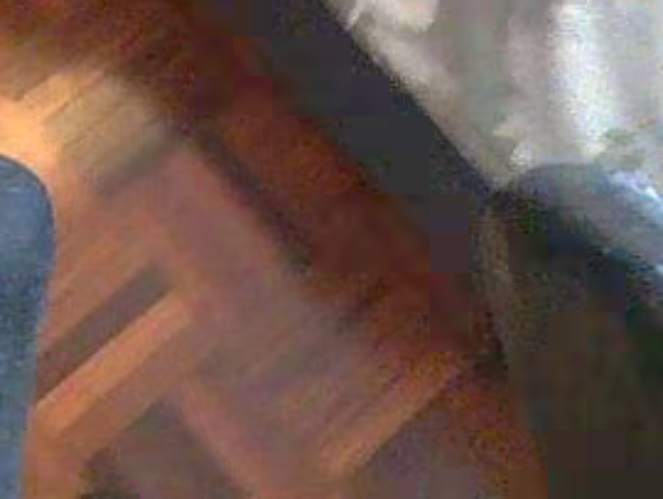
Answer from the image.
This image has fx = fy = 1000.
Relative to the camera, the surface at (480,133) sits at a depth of 50.8 centimeters.
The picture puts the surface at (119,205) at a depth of 68.3 centimeters.
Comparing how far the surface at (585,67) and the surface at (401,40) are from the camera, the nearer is the surface at (585,67).
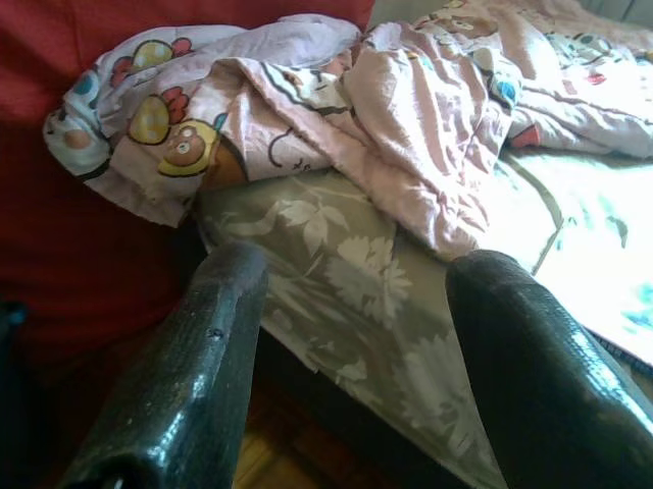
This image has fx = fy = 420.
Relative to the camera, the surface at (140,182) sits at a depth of 51.3 centimeters.
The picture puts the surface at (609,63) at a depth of 91.1 centimeters.
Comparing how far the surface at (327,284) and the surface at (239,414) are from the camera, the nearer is the surface at (239,414).
